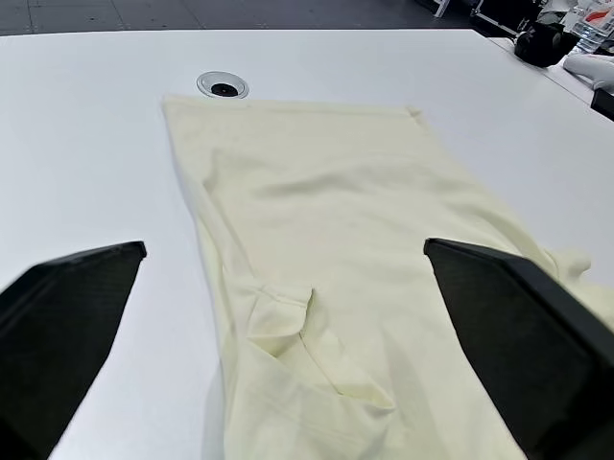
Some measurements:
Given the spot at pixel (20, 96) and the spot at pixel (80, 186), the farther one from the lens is the spot at pixel (20, 96).
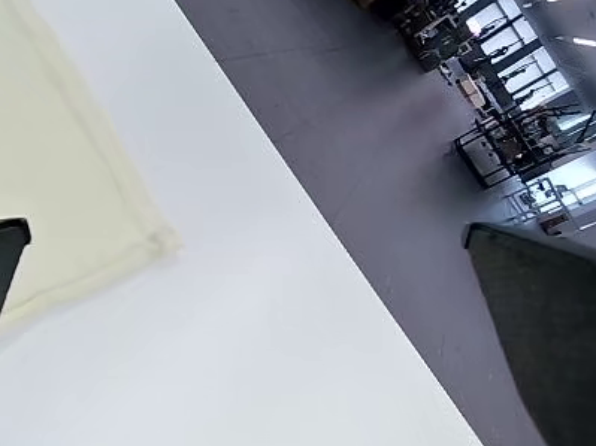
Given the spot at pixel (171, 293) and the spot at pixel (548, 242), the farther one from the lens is the spot at pixel (171, 293).
